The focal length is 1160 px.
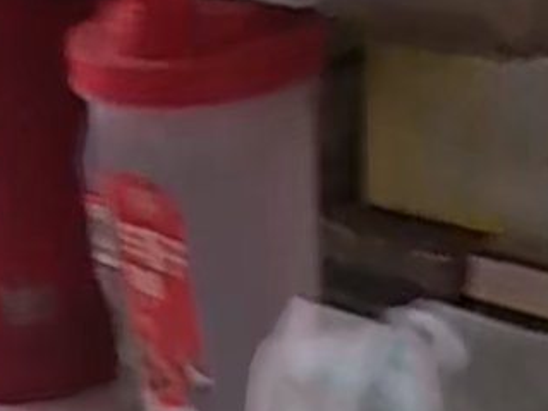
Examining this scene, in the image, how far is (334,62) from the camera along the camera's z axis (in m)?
0.51

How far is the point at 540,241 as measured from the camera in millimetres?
500

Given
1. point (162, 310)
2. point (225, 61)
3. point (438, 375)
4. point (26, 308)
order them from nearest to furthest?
point (438, 375) → point (225, 61) → point (162, 310) → point (26, 308)

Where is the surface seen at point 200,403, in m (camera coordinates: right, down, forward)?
(-0.036, 0.097, 0.566)

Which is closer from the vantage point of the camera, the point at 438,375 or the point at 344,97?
the point at 438,375

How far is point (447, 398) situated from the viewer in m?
0.24

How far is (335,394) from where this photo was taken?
27.2 cm

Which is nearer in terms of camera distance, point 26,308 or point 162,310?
point 162,310

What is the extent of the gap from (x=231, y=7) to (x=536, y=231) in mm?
162

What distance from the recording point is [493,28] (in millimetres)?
504

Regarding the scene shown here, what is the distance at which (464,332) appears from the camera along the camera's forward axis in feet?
0.83

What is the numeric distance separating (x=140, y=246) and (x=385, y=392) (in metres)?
0.29

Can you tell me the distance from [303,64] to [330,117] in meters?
0.04

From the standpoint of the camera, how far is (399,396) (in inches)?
9.89

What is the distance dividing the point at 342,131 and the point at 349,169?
0.059 feet

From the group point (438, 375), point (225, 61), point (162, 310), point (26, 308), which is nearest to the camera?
point (438, 375)

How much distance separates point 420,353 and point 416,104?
0.904 feet

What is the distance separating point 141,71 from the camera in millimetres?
479

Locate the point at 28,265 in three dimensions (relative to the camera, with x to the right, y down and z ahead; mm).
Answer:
(-152, 37, 711)

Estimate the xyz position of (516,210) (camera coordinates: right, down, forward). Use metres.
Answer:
(0.105, 0.002, 0.504)

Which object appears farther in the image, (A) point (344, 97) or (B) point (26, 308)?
(B) point (26, 308)

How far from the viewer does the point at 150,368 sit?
1.901 feet

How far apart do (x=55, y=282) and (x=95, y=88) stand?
0.23 metres
